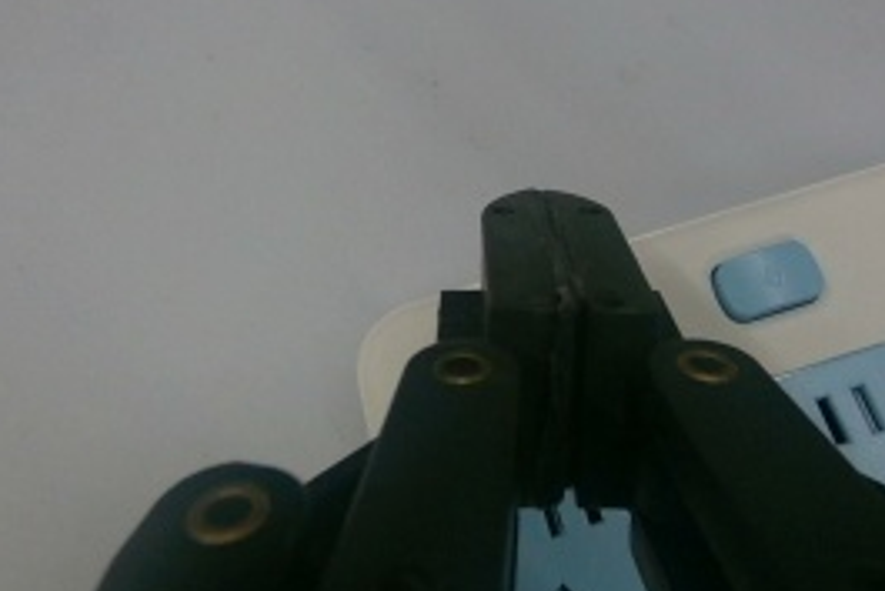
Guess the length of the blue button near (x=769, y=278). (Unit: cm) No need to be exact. 2 centimeters
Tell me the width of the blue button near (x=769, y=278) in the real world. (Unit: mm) 11 millimeters
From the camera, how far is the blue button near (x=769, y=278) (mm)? 126 millimeters
